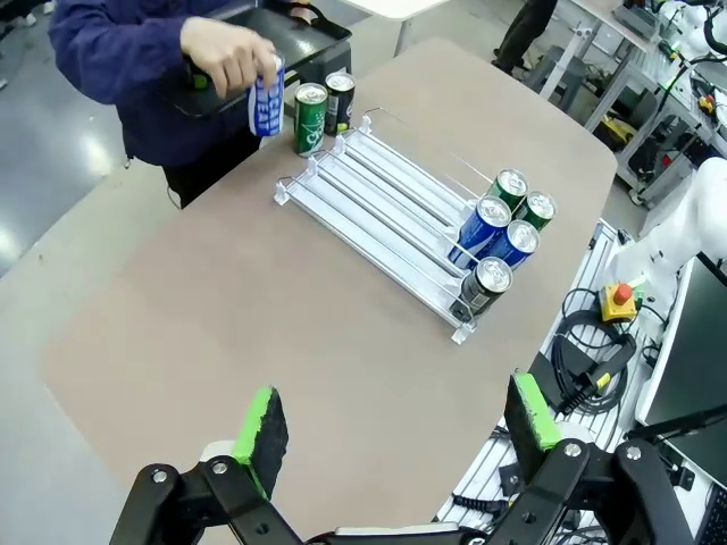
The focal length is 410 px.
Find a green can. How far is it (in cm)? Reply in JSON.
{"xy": [309, 117], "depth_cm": 62.4}
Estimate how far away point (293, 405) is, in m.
0.534
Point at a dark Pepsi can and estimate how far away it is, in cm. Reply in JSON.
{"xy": [339, 101], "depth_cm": 65.9}
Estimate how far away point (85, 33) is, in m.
0.442
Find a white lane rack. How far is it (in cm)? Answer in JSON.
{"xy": [386, 204], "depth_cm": 68.5}
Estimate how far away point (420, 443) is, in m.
0.538
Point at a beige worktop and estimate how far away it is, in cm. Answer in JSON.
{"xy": [228, 319], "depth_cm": 57.0}
